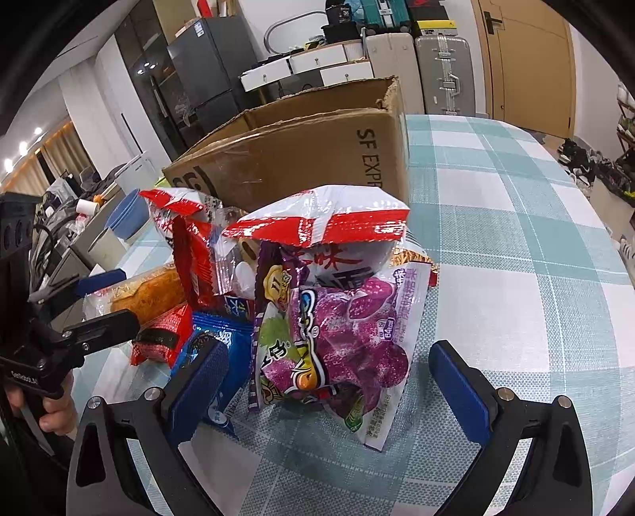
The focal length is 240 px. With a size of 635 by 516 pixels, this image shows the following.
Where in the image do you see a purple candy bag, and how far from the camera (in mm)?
(342, 341), 89 mm

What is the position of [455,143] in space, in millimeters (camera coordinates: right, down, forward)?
(180, -189, 277)

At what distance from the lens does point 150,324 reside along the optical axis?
0.481 feet

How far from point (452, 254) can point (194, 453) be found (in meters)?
0.226

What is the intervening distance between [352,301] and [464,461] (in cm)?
9.8

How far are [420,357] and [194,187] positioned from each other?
0.684 feet

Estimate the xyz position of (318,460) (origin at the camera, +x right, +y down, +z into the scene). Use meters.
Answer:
(-0.006, 0.095, 0.099)

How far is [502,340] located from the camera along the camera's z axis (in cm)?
11.1

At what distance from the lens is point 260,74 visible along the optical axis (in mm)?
1294

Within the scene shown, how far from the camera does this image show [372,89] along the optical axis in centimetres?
19.3

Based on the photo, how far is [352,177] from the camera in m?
0.130

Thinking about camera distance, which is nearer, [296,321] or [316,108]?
[296,321]

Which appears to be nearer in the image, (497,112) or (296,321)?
(296,321)

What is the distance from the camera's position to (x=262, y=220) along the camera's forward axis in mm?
102

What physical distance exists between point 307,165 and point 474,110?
1.662 m

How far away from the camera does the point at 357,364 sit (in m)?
0.088

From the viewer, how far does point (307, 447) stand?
0.105 meters

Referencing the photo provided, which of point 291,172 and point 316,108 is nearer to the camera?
point 291,172
